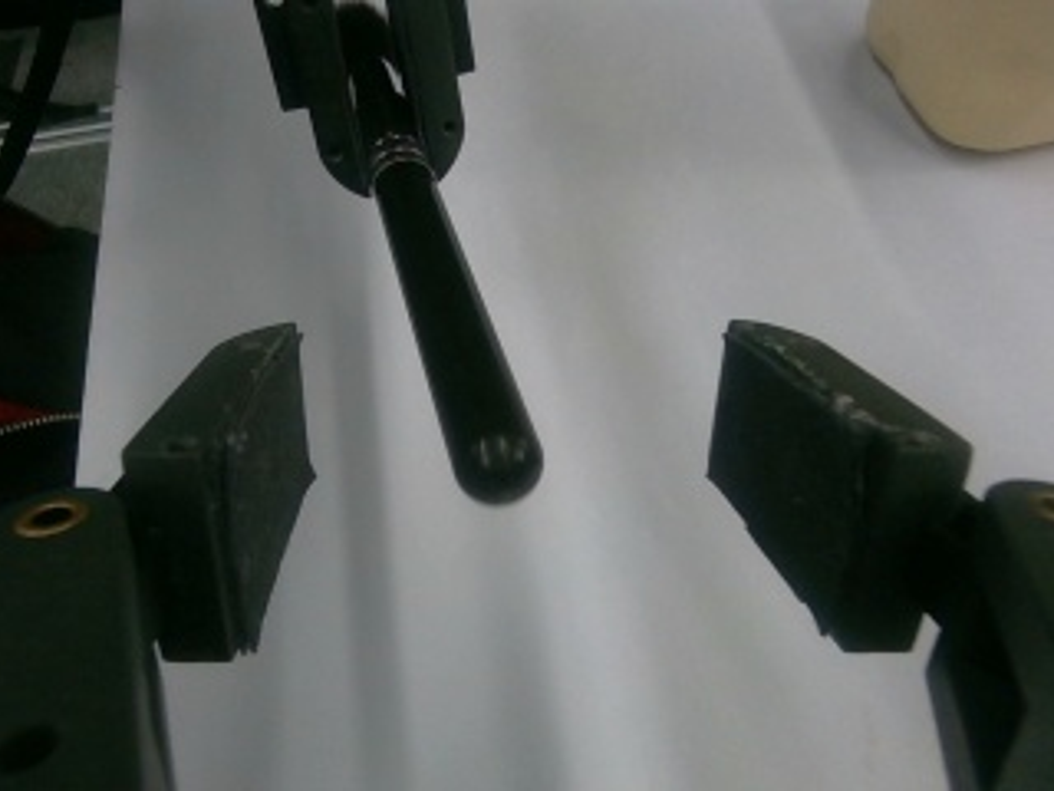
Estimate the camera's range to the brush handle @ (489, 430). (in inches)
3.6 inches

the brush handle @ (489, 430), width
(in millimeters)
11 millimeters

